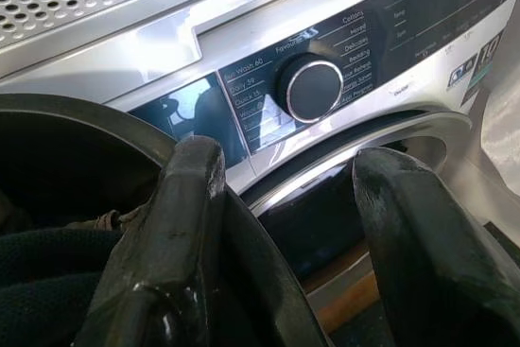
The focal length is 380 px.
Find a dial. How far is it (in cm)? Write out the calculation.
Pixel: (310, 82)
Edge pixels: (294, 117), (324, 59)
Apparent size = sqrt((324 - 294)^2 + (117 - 59)^2) = 65 px
Physical size ≈ 5.1 cm
Distance = focal length * physical size / apparent size = 380 * 5.1 / 65 = 29.8 cm
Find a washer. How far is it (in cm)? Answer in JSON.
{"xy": [355, 43], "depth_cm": 31.1}
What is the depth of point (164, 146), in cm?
15.1
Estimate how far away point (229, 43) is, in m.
0.264
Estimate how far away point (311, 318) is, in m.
0.082
